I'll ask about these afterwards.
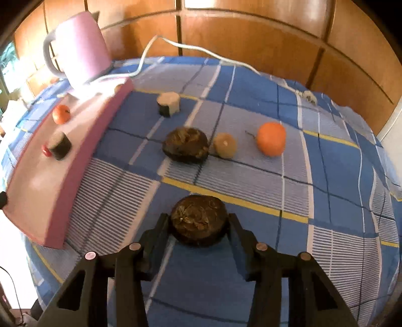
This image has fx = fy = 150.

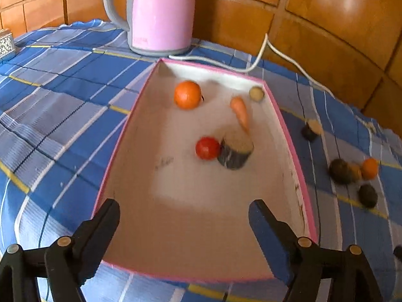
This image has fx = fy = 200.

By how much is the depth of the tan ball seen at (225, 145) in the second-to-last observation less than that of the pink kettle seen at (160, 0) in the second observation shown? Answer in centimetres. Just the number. 13.5
